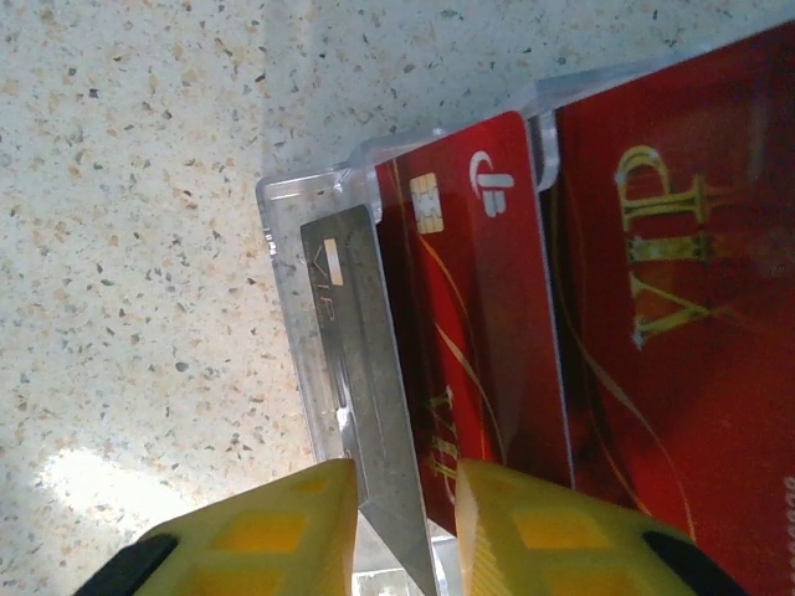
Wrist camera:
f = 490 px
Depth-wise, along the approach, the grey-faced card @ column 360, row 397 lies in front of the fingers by 2.5 cm.
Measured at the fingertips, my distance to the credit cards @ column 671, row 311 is 5.6 cm.
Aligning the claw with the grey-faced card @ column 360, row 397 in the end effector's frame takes 1.1 cm left and 0.1 cm up.
